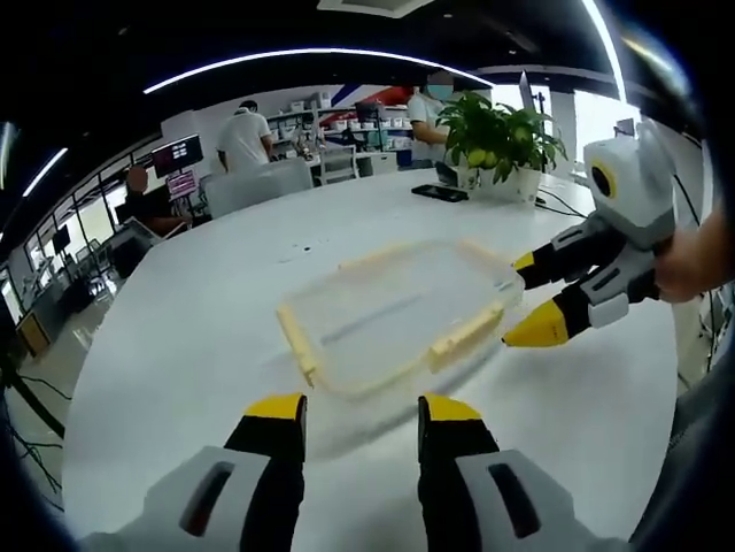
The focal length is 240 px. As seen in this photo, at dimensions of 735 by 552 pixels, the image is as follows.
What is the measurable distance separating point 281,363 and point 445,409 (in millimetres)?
164

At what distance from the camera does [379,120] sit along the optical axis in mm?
3632

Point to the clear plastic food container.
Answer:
[395, 311]

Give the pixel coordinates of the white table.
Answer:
(184,334)

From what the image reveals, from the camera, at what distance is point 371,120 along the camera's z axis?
3600 mm

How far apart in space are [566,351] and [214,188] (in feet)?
3.598

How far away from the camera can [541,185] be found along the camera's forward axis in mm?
836

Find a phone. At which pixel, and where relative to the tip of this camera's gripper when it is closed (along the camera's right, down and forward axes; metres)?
[440,192], offset (0.222, -0.314, 0.508)

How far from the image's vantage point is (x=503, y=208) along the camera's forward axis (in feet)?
1.733

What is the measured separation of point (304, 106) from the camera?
4403 millimetres

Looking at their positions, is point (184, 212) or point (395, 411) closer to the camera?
point (395, 411)

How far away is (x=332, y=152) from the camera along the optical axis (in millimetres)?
2639

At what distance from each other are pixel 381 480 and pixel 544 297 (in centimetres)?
27.0

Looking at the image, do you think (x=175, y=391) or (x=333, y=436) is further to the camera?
(x=175, y=391)

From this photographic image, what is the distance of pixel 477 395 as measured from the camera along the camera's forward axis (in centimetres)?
16.1

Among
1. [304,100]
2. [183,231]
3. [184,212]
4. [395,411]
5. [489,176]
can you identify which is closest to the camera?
[395,411]

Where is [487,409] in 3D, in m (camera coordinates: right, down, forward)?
(0.093, 0.093, 0.148)

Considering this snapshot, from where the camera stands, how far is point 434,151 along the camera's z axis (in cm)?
127.9

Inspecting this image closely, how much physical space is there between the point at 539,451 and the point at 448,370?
0.106 metres

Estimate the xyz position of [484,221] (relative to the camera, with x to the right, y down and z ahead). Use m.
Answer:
(0.255, -0.135, 0.457)
